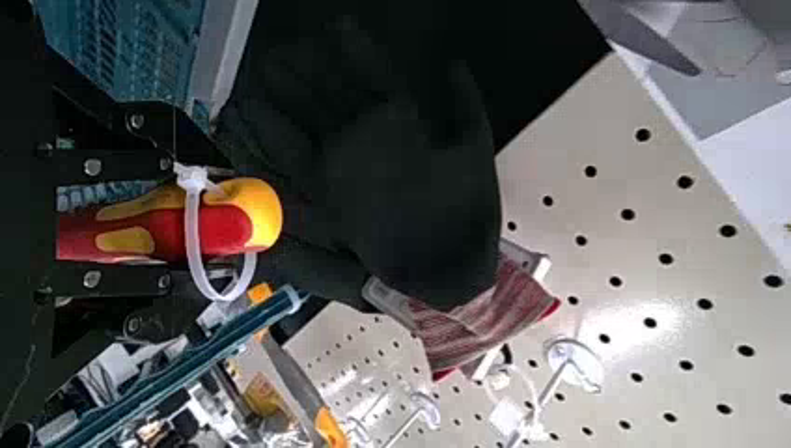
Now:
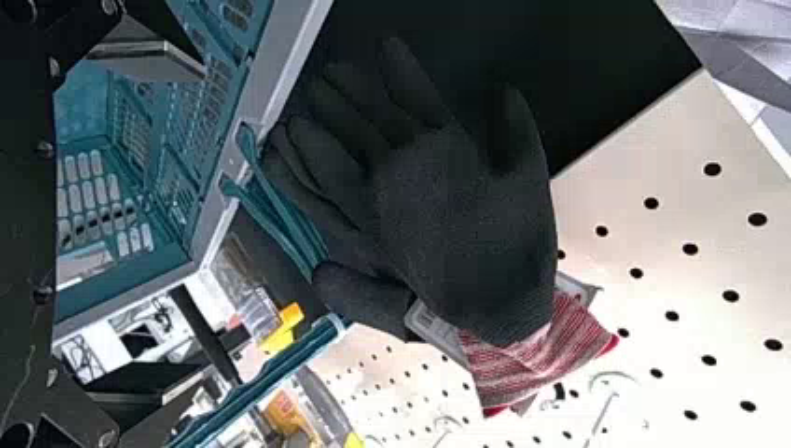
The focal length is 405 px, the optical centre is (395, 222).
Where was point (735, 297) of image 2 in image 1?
[670, 260]
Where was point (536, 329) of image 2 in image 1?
[479, 293]
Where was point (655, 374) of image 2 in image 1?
[604, 339]
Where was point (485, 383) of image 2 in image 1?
[434, 348]
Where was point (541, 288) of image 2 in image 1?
[485, 254]
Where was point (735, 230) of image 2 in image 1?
[667, 194]
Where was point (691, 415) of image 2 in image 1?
[637, 377]
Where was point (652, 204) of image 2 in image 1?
[591, 172]
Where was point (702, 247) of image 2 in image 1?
[638, 212]
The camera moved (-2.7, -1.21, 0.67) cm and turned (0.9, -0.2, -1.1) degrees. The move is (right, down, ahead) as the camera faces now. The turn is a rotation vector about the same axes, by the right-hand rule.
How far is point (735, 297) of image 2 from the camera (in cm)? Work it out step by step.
Match in image 1: (670, 260)
Lens distortion: small
With the camera's turn undone = (670, 260) rotated by (-0.9, 0.2, 1.1) degrees = (672, 272)
Disparity in x = 672 - 735 = -63 px
Pixels from centre = 672 - 395 = 277 px
Depth = (focal length * move right - pixels from centre * move ahead) / disparity = (405 * (-2.7) - 277 * 0.67) / (-63) = (-1093.5 - 185.59) / (-63) = -1279.09 / (-63) = 20.3 cm
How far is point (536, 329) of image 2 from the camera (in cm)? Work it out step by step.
Match in image 1: (479, 293)
Lens distortion: small
With the camera's turn undone = (479, 293) rotated by (-0.9, 0.2, 1.1) degrees = (479, 301)
Disparity in x = 479 - 536 = -57 px
Pixels from centre = 479 - 395 = 84 px
Depth = (focal length * move right - pixels from centre * move ahead) / disparity = (405 * (-2.7) - 84 * 0.67) / (-57) = (-1093.5 - 56.28) / (-57) = -1149.78 / (-57) = 20.2 cm
